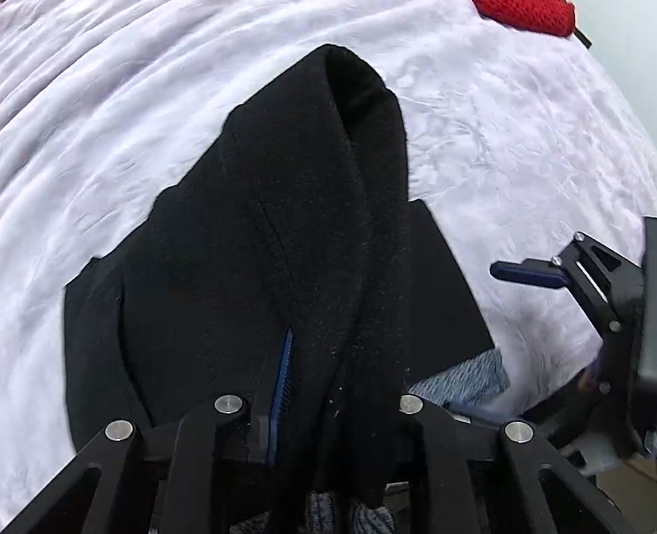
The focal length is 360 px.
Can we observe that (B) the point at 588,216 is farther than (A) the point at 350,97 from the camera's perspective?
Yes

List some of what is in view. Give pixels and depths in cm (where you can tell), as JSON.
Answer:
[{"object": "lilac bed cover", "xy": [114, 89], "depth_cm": 33.1}, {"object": "folded hump", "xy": [353, 147]}, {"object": "black pants", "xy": [213, 310]}]

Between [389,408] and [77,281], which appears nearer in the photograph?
[389,408]

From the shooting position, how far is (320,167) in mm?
116

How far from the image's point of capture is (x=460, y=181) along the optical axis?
343 millimetres

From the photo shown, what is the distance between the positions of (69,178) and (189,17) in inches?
10.22

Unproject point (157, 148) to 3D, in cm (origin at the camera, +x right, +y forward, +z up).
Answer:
(-17.1, 31.7, 11.6)

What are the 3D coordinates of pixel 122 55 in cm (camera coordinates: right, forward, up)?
(-25.4, 33.2, 25.5)

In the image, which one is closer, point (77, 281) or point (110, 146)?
point (77, 281)

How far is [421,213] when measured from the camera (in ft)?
1.065

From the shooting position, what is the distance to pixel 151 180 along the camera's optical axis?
30.6cm

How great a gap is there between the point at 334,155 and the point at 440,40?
427 mm

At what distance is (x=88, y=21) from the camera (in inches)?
13.97

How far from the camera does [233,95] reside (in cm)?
34.0

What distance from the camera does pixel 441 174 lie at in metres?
0.343

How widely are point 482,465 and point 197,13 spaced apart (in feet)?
1.722

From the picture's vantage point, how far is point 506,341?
0.294m

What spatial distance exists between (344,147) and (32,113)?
43.0cm
